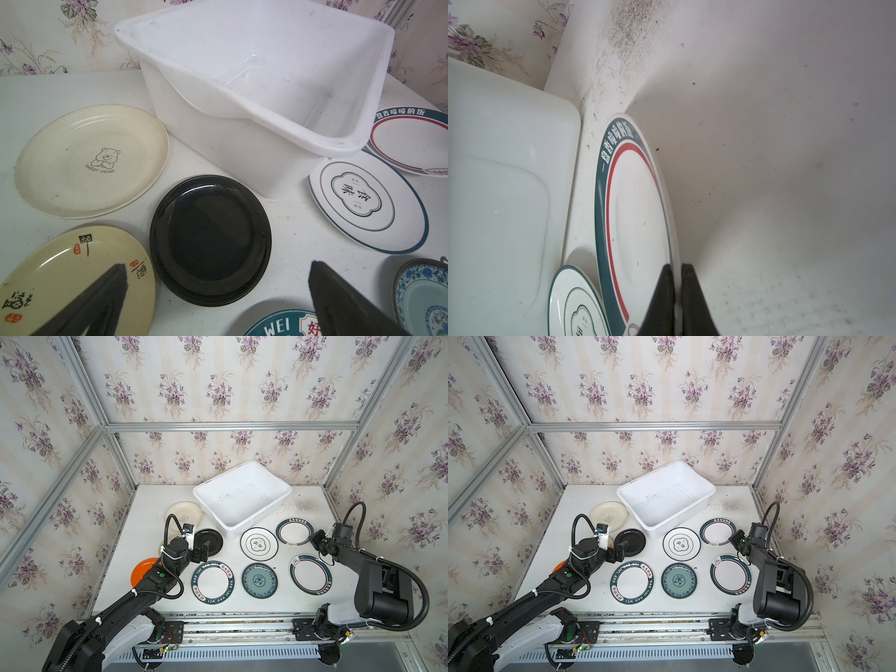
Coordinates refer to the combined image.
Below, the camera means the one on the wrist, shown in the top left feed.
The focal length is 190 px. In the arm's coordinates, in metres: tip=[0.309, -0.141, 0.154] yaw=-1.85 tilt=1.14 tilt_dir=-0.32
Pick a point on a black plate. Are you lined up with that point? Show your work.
Black plate: at (210, 232)
Spot straight below the gripper: (208, 302)
Error right in the image ≈ 0.000 m
Error up in the image ≈ 0.072 m
Image right, in the arm's axes = (cos(yaw), sin(yaw)) = (cos(-1.85), sin(-1.85)) = (-0.276, -0.961)
Image up, in the arm's axes = (-sin(yaw), cos(yaw)) = (0.961, -0.276)
Move = error right × image right + error up × image up = 0.000 × (-0.276, -0.961) + 0.072 × (0.961, -0.276) = (0.069, -0.020) m
Target = tip + move = (0.309, -0.141) + (0.069, -0.020) = (0.378, -0.161) m
Length of the move = √(0.069² + (-0.020)²) = 0.072 m
Lined up (within 0.02 m)? 0.072 ≥ 0.02, so no
